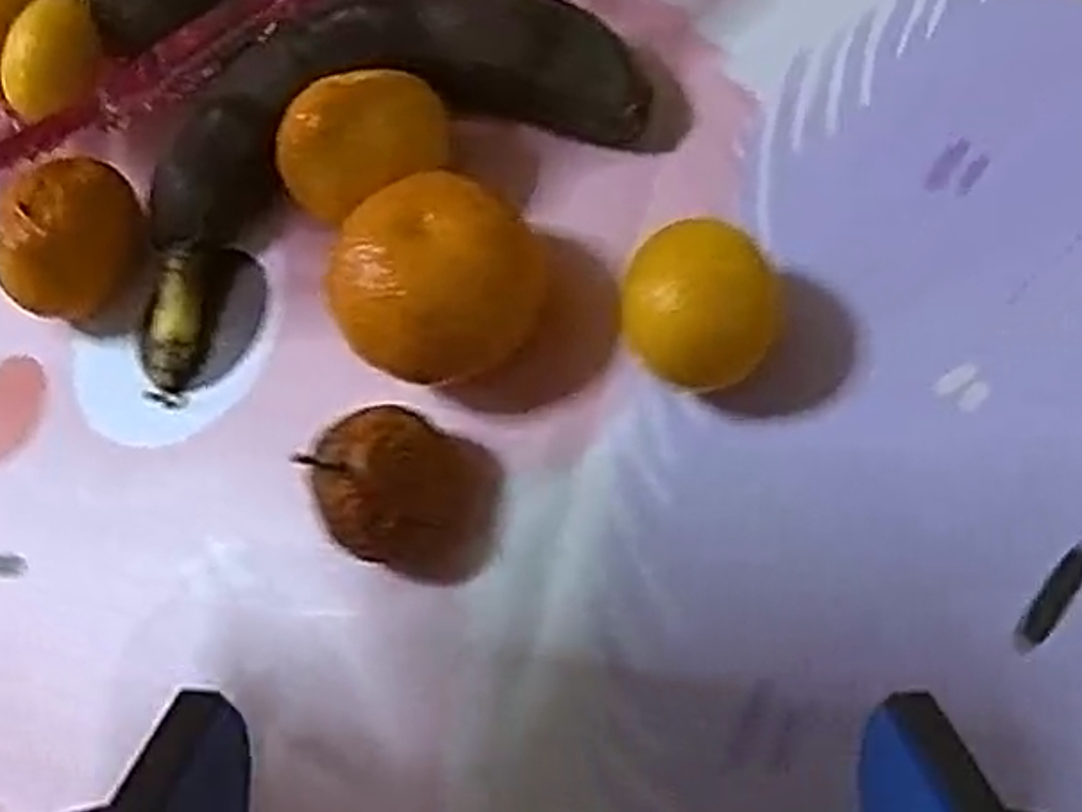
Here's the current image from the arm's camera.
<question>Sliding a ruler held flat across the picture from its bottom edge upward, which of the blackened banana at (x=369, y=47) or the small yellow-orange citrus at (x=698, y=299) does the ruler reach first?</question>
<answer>The small yellow-orange citrus.</answer>
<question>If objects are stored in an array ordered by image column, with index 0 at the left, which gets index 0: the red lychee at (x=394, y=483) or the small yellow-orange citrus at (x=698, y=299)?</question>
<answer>The red lychee.</answer>
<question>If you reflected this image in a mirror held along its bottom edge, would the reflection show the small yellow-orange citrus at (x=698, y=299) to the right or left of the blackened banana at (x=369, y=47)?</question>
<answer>Right.</answer>
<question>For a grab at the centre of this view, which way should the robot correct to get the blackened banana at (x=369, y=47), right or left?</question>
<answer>Left.</answer>
